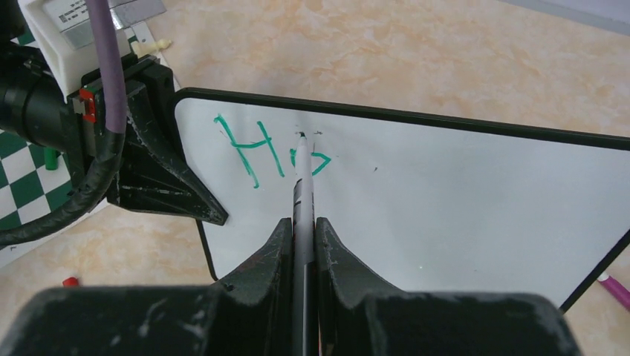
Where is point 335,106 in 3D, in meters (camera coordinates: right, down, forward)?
(0.012, -0.044, 0.192)

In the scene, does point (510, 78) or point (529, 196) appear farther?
point (510, 78)

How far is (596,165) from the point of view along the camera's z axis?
0.183 metres

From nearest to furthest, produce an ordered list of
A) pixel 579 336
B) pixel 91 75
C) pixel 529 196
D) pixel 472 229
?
pixel 91 75
pixel 529 196
pixel 472 229
pixel 579 336

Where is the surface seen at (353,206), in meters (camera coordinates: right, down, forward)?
(0.028, 0.019, 0.234)

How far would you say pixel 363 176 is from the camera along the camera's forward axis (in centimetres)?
21.6

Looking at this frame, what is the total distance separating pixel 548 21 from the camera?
38.7 centimetres

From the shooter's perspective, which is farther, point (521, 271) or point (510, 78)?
point (510, 78)

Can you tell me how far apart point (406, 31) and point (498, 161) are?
0.273m

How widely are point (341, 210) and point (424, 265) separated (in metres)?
0.087

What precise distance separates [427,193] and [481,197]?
0.035 meters

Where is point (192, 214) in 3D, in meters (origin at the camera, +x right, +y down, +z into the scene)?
(-0.097, 0.027, 0.253)

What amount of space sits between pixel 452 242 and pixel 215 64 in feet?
1.161

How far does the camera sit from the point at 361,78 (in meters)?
0.392

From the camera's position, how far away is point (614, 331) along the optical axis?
0.305m

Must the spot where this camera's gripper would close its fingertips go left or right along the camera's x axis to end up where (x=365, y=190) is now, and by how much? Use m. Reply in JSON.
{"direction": "right", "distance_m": 0.039}

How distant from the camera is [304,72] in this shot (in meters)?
0.402

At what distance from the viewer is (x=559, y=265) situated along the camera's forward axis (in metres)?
0.233

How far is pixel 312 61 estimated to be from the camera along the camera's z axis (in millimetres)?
404

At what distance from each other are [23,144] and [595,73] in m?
0.703

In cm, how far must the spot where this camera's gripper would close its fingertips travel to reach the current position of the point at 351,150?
7.5

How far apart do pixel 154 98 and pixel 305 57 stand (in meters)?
0.236

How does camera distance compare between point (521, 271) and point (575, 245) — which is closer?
point (575, 245)

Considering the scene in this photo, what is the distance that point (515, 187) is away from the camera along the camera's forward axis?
0.201 meters

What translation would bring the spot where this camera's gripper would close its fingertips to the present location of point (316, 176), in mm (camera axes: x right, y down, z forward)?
(5, -23, 76)

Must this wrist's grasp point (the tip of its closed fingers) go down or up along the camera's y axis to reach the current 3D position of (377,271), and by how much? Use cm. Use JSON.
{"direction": "down", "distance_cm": 5.7}

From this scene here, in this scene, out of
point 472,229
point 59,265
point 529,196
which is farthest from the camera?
point 59,265
